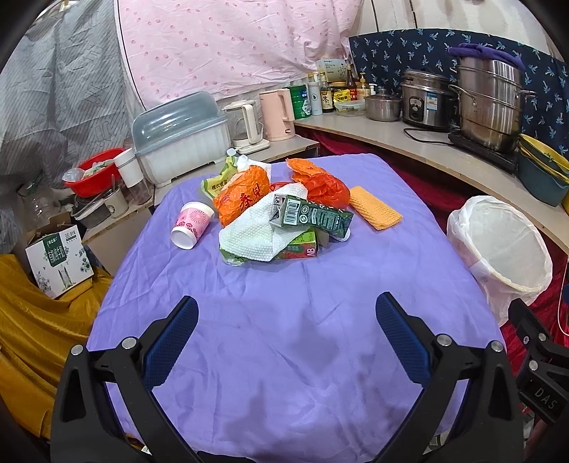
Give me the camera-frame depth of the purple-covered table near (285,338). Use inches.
9.6 in
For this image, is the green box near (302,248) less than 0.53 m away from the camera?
yes
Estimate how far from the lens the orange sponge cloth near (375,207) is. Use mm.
401 mm
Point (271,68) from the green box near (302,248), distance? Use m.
1.066 m
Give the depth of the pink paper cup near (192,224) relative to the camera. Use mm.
388 mm
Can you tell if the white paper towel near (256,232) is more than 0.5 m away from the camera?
no
